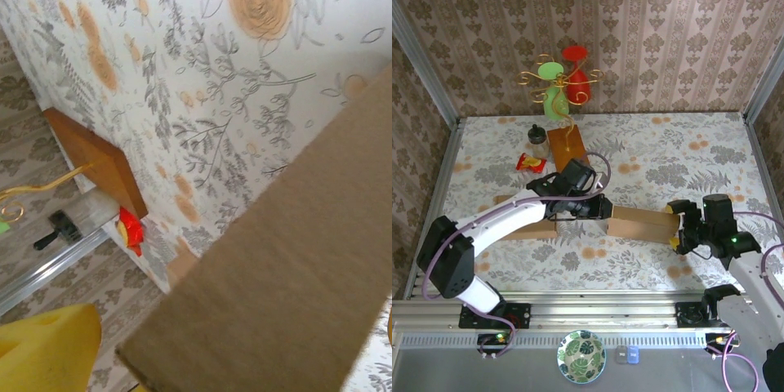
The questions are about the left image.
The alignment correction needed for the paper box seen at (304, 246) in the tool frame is 1.5 centimeters to the right and 2.6 centimeters up.
